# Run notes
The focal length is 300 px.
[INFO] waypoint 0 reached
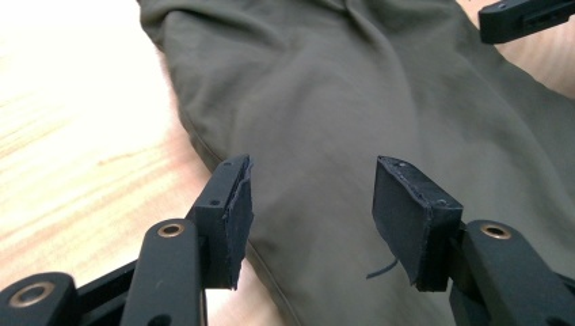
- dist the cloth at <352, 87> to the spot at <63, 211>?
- 7.1 inches
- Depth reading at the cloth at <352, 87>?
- 7.6 inches
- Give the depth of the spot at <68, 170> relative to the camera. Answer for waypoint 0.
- 6.5 inches
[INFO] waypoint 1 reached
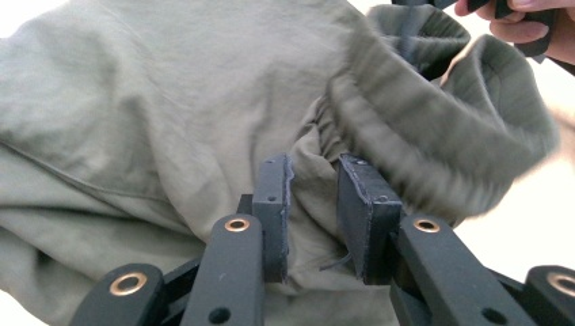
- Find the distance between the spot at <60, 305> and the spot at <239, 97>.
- 4.9 inches
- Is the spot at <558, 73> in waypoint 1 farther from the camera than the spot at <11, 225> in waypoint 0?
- yep
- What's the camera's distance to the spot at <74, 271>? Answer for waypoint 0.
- 5.4 inches
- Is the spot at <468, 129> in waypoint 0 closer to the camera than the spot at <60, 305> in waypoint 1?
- nope
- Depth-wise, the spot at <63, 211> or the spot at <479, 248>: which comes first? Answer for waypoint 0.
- the spot at <479, 248>
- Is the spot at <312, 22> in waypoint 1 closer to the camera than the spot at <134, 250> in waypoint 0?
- nope
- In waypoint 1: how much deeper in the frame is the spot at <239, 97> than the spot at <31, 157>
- 2.5 inches
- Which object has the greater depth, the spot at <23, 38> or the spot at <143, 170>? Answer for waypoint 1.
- the spot at <23, 38>
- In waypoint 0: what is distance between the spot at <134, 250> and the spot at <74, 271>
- 1.1 inches
